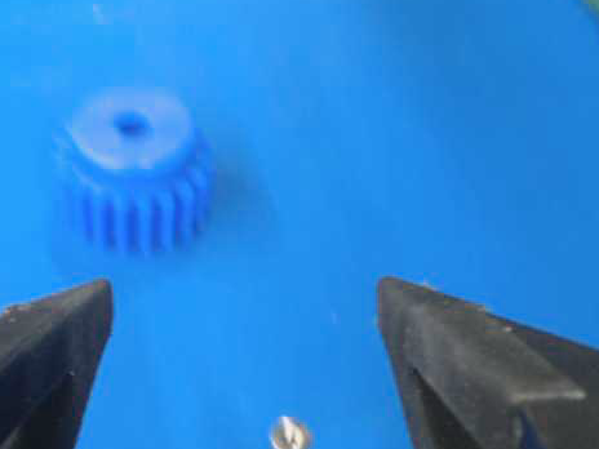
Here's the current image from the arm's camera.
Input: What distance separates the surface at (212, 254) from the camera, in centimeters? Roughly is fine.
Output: 34 centimeters.
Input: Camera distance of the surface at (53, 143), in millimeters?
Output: 378 millimeters.
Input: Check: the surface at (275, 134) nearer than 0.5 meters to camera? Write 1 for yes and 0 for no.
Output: 1
